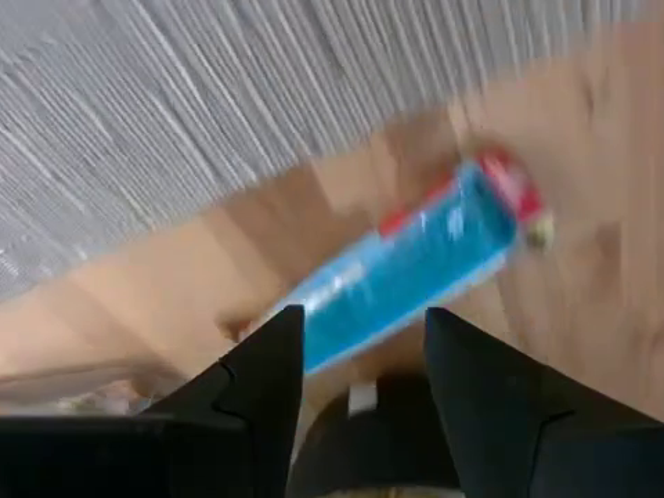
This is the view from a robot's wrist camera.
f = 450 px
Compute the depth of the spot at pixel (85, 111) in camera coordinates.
about 12.8cm

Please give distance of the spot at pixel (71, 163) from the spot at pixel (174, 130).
about 3.7cm

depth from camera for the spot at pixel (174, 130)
about 13.1cm

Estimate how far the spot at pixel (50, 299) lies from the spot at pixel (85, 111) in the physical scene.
about 8.5cm

